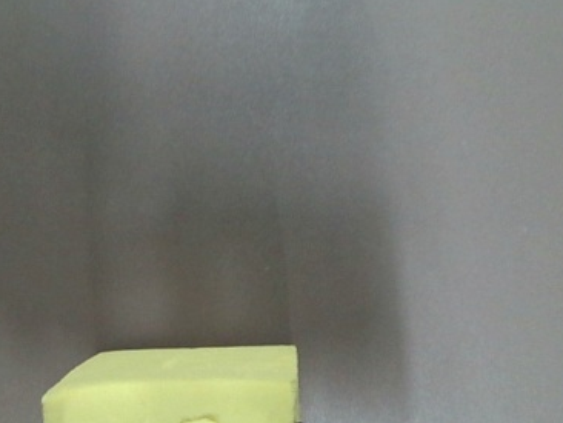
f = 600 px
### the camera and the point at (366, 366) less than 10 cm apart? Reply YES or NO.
NO

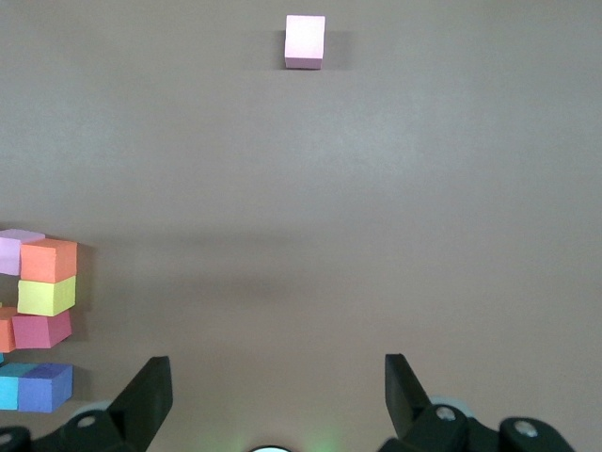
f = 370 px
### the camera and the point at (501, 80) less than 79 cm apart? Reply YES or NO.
YES

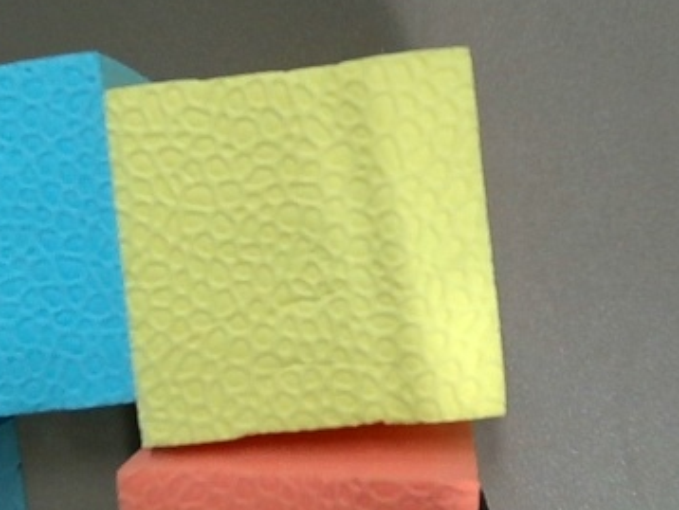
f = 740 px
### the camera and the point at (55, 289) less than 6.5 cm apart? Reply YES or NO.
NO

